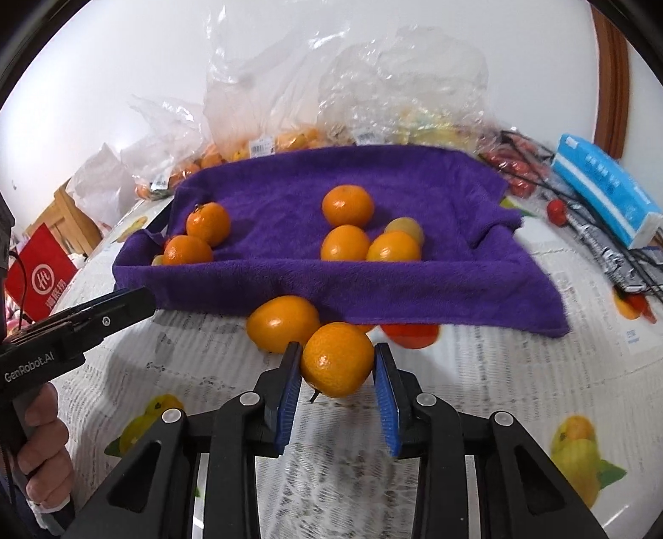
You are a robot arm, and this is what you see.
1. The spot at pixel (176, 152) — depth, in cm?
31 centimeters
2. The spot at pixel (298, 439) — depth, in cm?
11 centimeters
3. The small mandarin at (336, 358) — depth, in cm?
10 centimeters
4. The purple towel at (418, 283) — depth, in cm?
13 centimeters
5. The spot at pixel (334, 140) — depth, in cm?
31 centimeters
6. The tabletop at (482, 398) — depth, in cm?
11 centimeters
